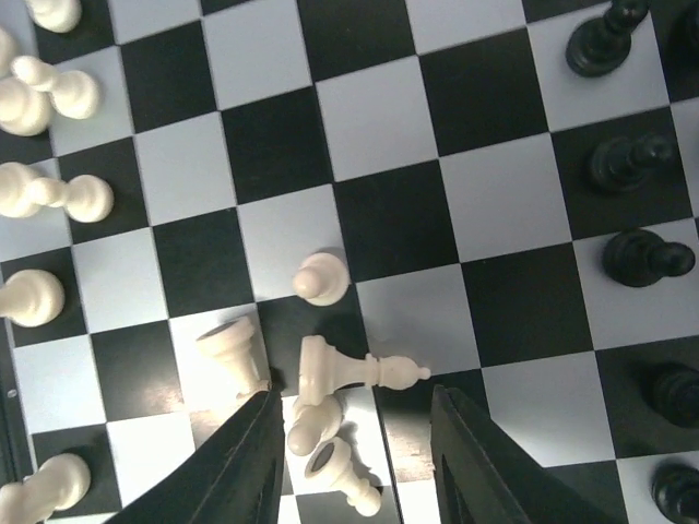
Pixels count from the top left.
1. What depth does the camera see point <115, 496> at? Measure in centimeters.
About 14.7 cm.
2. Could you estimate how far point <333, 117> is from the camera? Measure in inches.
About 5.1 in.
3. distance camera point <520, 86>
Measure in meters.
About 0.121 m.
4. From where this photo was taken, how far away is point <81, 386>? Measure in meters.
About 0.148 m.
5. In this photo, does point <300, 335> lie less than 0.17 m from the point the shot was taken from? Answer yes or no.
Yes.
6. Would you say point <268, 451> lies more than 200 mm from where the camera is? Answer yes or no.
No.
